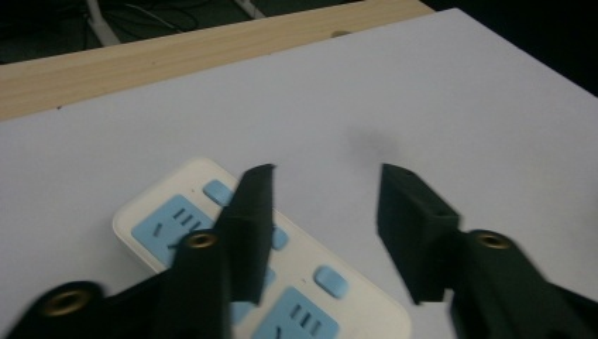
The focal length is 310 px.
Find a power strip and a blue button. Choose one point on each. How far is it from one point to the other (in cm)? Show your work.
Power strip: pixel (322, 302), depth: about 16.2 cm
Blue button: pixel (329, 278), depth: about 17.0 cm
Difference across the image: about 1.1 cm
Depth difference = 17.0 - 16.2 = 0.8 cm
Distance = sqrt(difference across the image^2 + depth difference^2) = sqrt(1.1^2 + 0.8^2) = 1.4 cm
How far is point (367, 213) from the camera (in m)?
0.24
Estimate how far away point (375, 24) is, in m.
0.47
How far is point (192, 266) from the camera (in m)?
0.06
